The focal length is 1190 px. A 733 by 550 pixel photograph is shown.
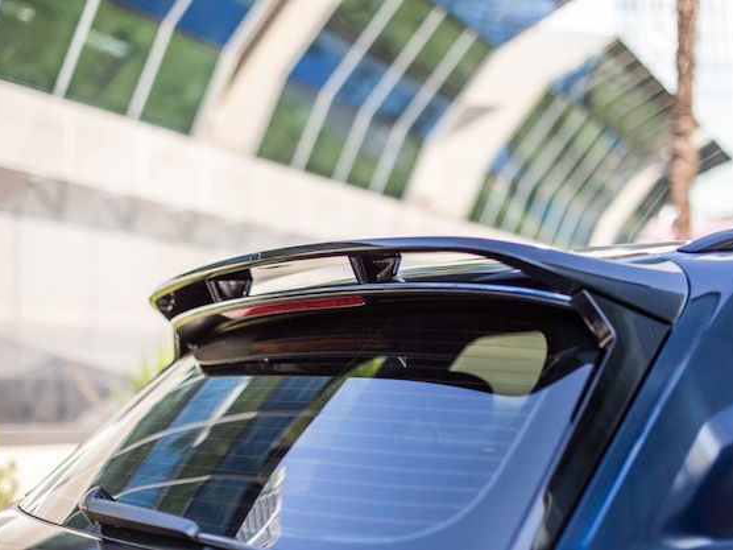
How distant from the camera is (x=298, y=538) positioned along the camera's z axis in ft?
5.95

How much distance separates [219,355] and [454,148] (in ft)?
88.5

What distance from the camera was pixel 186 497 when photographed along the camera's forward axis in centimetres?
209

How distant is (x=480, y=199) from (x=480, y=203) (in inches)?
5.4

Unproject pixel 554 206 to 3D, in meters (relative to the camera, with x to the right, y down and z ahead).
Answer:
(6.27, -2.29, 39.47)

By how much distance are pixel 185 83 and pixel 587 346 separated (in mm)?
17531

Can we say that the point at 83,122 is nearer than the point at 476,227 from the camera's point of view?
Yes

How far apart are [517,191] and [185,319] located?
108 ft

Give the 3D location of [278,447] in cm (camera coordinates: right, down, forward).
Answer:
(-15, 30, 207)

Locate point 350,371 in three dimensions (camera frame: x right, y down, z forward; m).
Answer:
(-0.03, 0.17, 2.11)

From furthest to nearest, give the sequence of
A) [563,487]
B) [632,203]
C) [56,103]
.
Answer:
[632,203], [56,103], [563,487]

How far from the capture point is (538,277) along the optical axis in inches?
72.0

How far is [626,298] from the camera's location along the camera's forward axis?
1807mm

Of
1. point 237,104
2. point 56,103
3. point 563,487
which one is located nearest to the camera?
point 563,487

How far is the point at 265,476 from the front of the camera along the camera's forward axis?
2013 mm

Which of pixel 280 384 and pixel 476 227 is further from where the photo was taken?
pixel 476 227

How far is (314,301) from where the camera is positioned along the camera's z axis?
225cm

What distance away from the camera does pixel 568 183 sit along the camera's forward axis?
3999 cm

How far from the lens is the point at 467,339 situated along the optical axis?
201cm

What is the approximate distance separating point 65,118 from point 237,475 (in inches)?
594

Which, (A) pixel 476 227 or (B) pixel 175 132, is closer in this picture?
(B) pixel 175 132

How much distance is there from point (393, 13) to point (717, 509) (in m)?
20.9

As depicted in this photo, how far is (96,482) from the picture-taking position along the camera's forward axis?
2.35 meters
